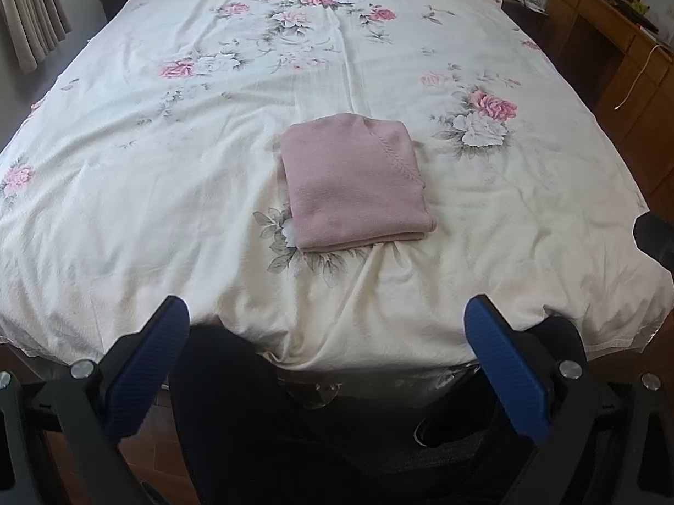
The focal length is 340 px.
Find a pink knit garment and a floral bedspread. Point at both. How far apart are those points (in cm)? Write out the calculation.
Pink knit garment: at (353, 179), depth ~ 53.0 cm
Floral bedspread: at (139, 184), depth ~ 52.4 cm
Gap across the image ~ 36.7 cm
Depth gap = 53.0 - 52.4 = 0.6 cm
Straight-line distance = sqrt(gap across the image**2 + depth gap**2) = sqrt(36.7**2 + 0.6**2) = 36.7 cm
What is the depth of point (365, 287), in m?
0.465
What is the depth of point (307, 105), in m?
0.710
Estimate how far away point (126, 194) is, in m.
0.508
